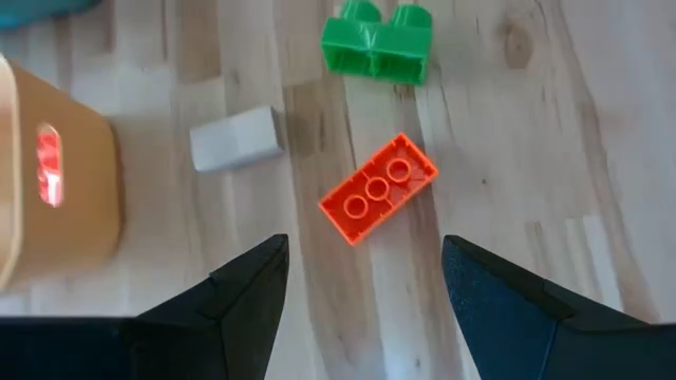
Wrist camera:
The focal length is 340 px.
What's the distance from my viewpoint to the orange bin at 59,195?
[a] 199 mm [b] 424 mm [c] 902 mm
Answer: a
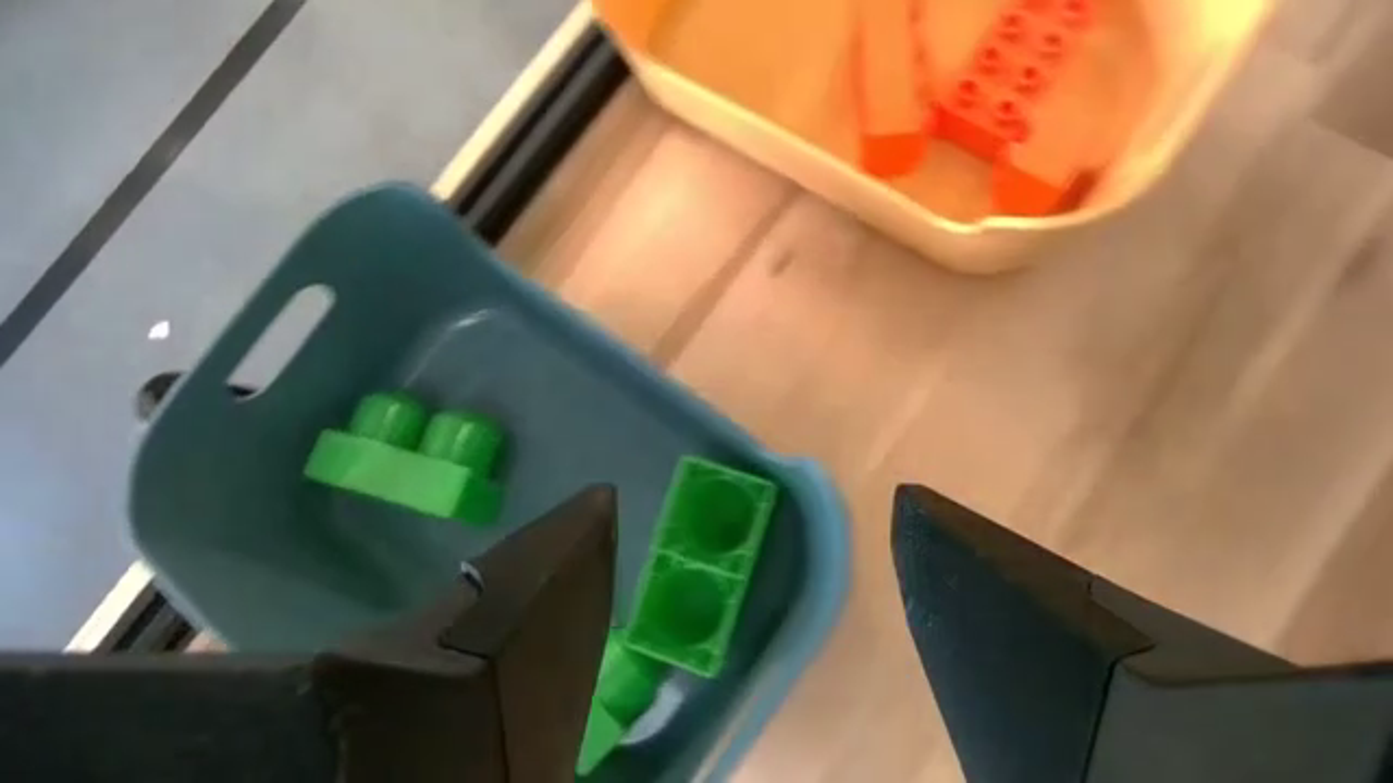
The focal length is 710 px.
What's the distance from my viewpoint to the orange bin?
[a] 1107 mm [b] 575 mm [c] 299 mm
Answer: c
